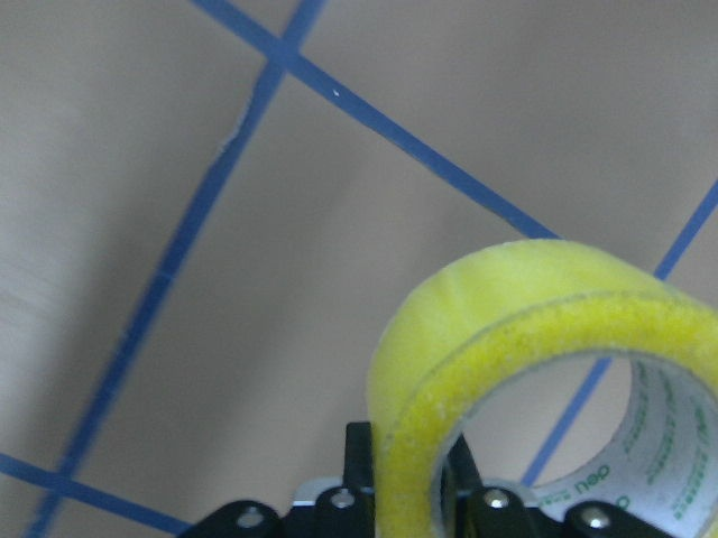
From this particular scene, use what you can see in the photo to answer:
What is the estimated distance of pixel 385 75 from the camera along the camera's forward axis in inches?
11.45

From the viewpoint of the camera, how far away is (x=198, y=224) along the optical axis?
0.291 m

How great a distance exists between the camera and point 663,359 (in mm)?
130

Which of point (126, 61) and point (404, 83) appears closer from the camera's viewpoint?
point (126, 61)

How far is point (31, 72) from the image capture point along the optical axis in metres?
0.262

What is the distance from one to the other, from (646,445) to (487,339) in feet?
0.311

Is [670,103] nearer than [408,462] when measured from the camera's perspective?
No

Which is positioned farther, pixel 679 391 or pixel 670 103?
pixel 670 103

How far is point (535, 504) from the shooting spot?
0.116 metres

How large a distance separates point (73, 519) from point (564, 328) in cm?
34.4

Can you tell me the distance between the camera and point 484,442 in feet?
1.218

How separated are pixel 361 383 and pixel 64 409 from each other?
181 mm

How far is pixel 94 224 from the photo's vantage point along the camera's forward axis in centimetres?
28.6

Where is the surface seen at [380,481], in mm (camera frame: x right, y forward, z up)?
(3, 137, -56)

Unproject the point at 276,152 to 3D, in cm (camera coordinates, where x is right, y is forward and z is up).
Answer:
(-5.2, 29.9, 6.5)

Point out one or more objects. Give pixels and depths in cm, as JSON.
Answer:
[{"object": "roll", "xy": [505, 336], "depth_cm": 12.7}]

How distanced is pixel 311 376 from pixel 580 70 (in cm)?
24.7

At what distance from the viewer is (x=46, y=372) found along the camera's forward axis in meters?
0.304
